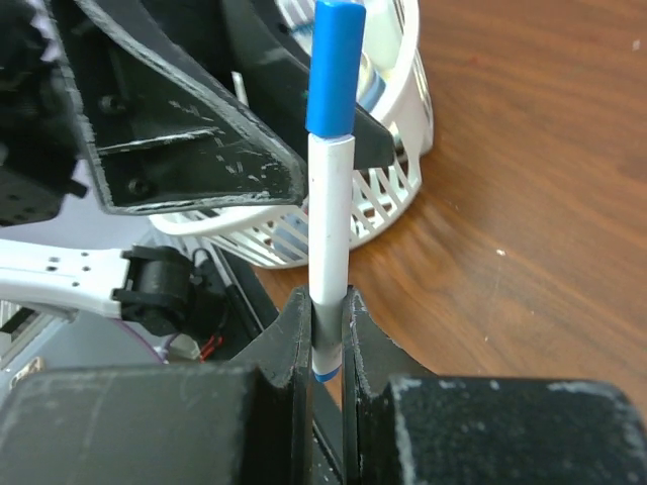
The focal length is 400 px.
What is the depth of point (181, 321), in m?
0.459
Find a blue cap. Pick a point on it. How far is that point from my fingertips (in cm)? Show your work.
Where the fingertips would meet: pixel (327, 296), depth ≈ 14.9 cm
Blue cap: pixel (340, 19), depth ≈ 8.9 cm
Forward = object depth - fingertip depth = 8.9 - 14.9 = -6.0 cm
Right of the fingertips ≈ 0.3 cm
Down from the fingertips ≈ -7.0 cm
Straight-line distance = sqrt(forward^2 + right^2 + down^2) = sqrt((-6.0)^2 + 0.3^2 + (-7.0)^2) = 9.2 cm
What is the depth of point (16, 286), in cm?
38.1
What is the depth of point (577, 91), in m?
0.431
